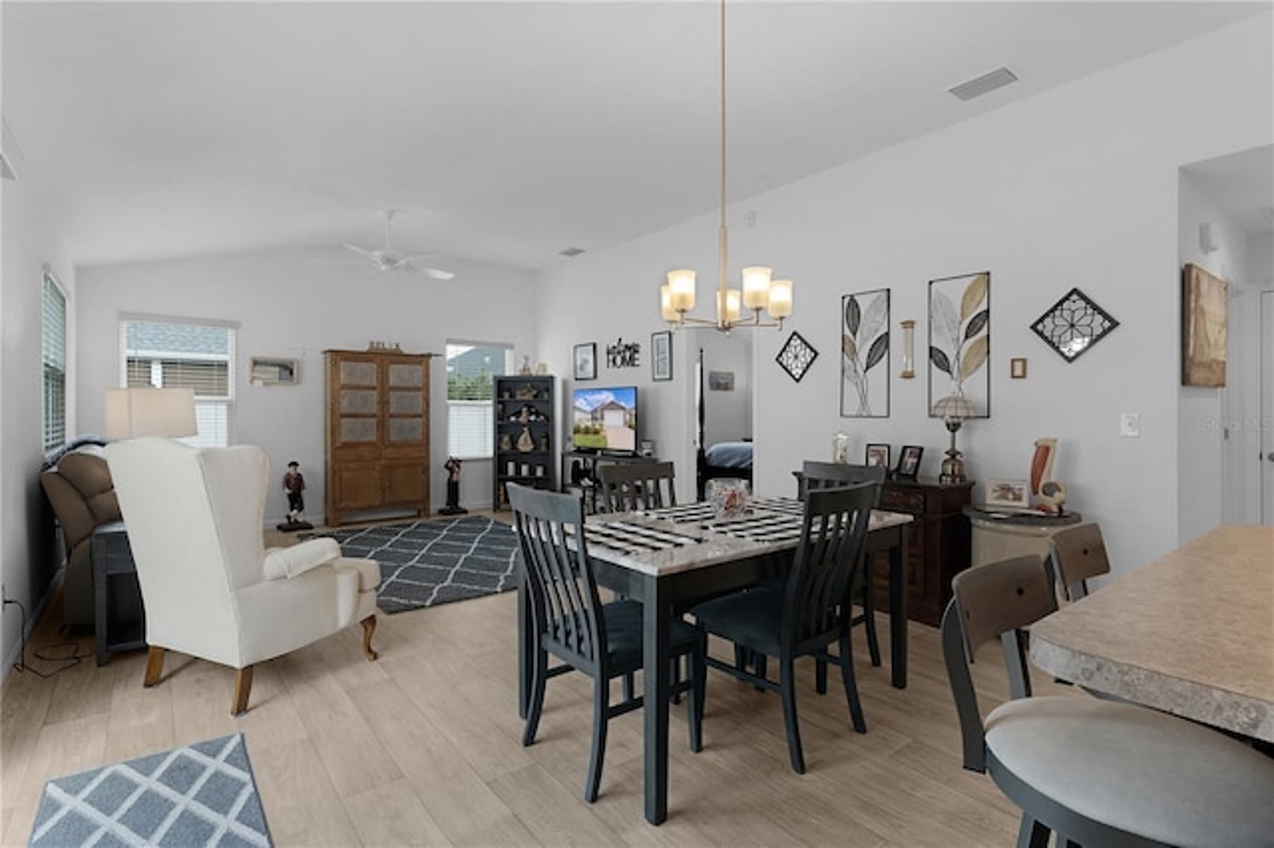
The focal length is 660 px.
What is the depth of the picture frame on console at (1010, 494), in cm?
380.9
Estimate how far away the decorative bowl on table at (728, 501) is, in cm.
296.9
